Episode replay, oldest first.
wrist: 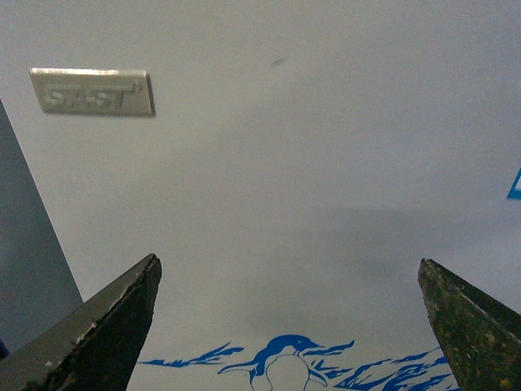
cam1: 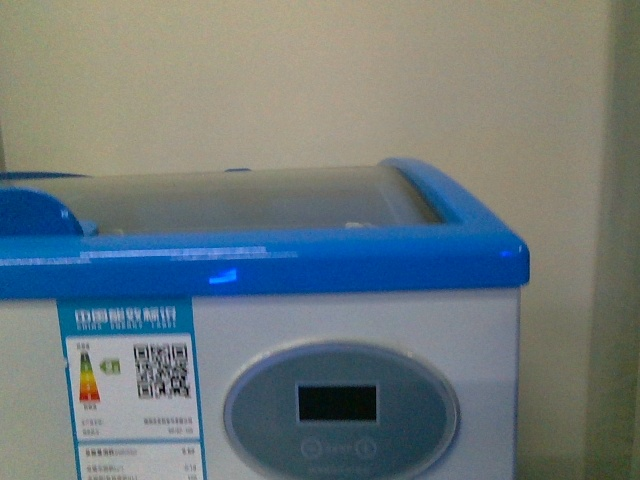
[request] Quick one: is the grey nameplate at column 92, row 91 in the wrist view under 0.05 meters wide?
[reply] yes
